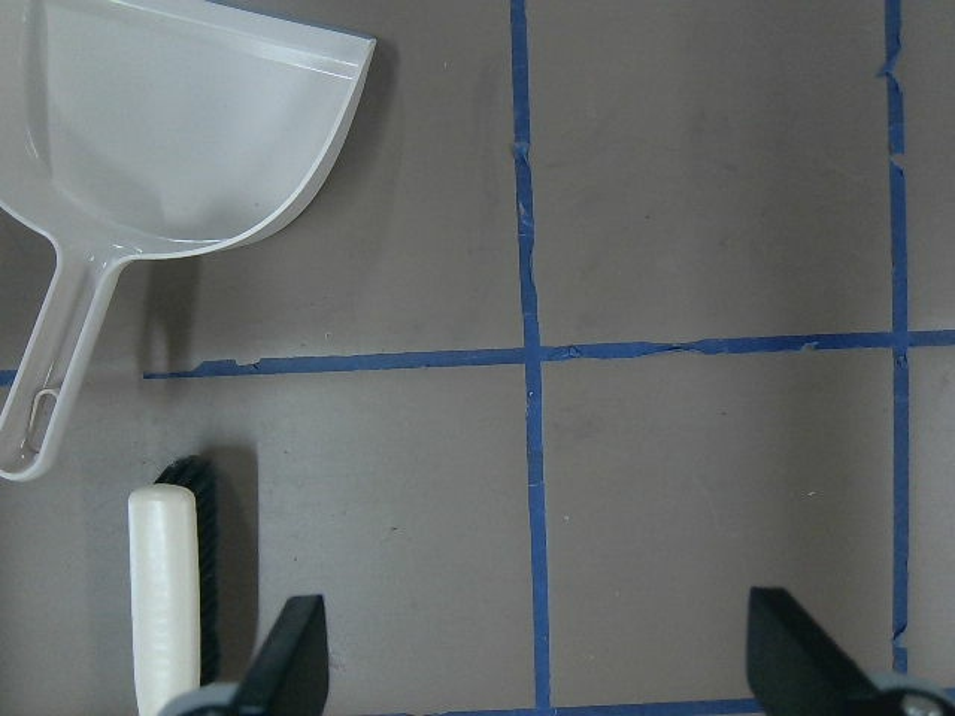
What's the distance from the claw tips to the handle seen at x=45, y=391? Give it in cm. 32.1 centimetres
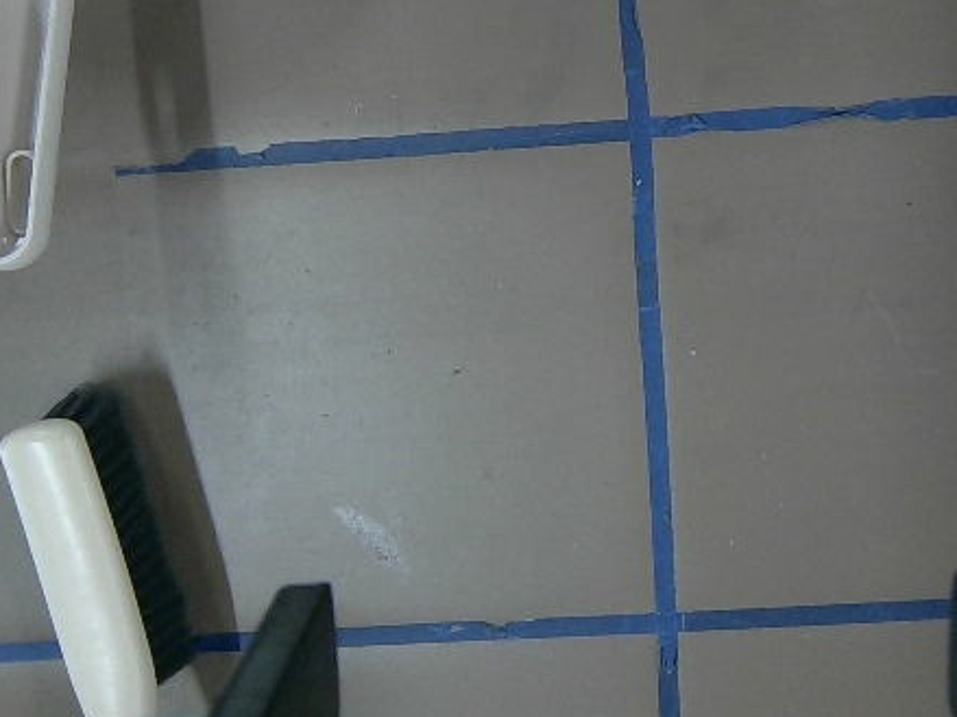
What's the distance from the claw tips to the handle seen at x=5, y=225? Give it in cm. 34.8 centimetres
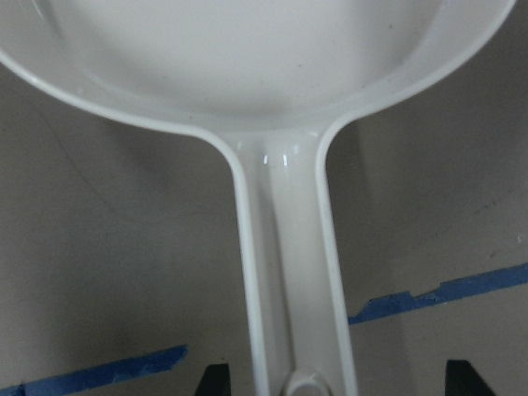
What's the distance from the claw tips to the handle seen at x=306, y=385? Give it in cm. 3.1 centimetres
